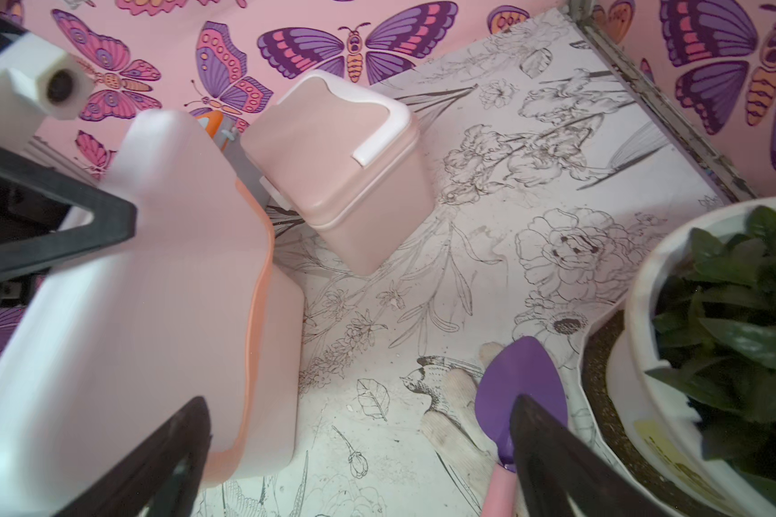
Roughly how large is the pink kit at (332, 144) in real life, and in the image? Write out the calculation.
Real size ~ 24.1 cm
Edge pixels: (283, 97), (417, 226)
Size in the image = sqrt((417 - 283)**2 + (226 - 97)**2) = 186 px
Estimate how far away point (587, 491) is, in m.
0.06
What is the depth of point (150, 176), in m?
0.19
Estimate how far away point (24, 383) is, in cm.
12.6
